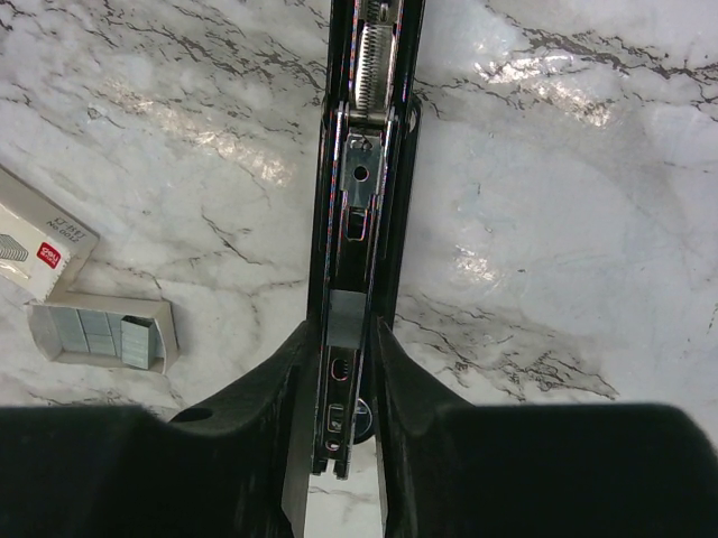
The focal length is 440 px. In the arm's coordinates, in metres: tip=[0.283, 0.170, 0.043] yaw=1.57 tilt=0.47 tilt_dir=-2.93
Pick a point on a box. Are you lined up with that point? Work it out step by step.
Box: at (46, 247)
Spot straight below the gripper: (344, 327)
Gap right in the image ≈ -0.113 m
Gap up in the image ≈ 0.022 m
Image right, in the arm's axes = (cos(yaw), sin(yaw)) = (cos(1.57), sin(1.57)) = (0.001, 1.000)
Image up, in the arm's axes = (-sin(yaw), cos(yaw)) = (-1.000, 0.001)
Move = gap right × image right + gap up × image up = -0.113 × (0.001, 1.000) + 0.022 × (-1.000, 0.001) = (-0.022, -0.113) m
Goal = tip + move = (0.283, 0.170) + (-0.022, -0.113) = (0.261, 0.057) m
Length of the move = √((-0.022)² + (-0.113)²) = 0.115 m
Lined up (within 0.02 m)? 0.115 ≥ 0.02, so no
